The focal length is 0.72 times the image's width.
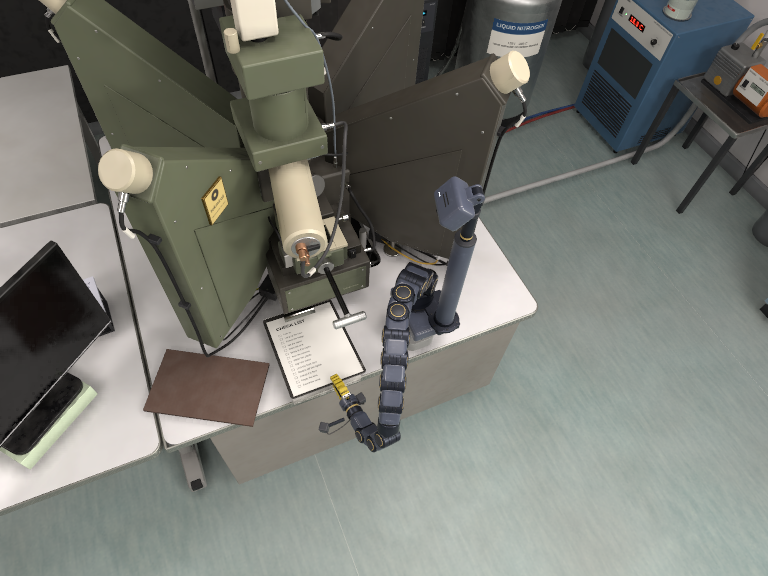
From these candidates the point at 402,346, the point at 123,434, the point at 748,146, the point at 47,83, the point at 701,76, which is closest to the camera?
the point at 402,346

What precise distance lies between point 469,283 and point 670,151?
2302 millimetres

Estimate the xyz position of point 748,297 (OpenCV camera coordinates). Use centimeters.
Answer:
(187.2, 4.9, 286.9)

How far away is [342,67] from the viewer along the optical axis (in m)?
1.68

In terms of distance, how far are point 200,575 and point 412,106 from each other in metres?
1.80

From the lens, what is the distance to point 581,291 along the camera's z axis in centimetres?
283.9

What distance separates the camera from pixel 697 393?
255.2 centimetres

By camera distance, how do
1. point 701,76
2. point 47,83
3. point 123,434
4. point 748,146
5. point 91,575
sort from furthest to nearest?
point 748,146 → point 701,76 → point 47,83 → point 91,575 → point 123,434

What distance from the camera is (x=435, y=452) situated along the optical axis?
92.16 inches

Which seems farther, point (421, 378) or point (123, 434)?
point (421, 378)

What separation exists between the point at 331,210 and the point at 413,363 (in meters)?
0.61

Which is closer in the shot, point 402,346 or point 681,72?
point 402,346

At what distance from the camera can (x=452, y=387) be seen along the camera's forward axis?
2.26 metres

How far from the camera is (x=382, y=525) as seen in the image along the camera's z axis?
2.17 m

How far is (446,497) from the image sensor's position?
224.1 centimetres

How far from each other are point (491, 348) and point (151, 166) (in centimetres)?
139.9

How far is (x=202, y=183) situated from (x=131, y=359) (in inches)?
29.49

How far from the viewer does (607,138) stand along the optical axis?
134.74 inches

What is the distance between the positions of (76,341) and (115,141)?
61.2 centimetres

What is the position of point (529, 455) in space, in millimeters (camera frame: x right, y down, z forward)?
(613, 705, 2353)

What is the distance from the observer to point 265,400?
1.64m

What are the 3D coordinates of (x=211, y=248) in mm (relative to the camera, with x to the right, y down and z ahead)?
(-416, -95, 1349)

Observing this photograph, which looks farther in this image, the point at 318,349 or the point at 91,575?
the point at 91,575
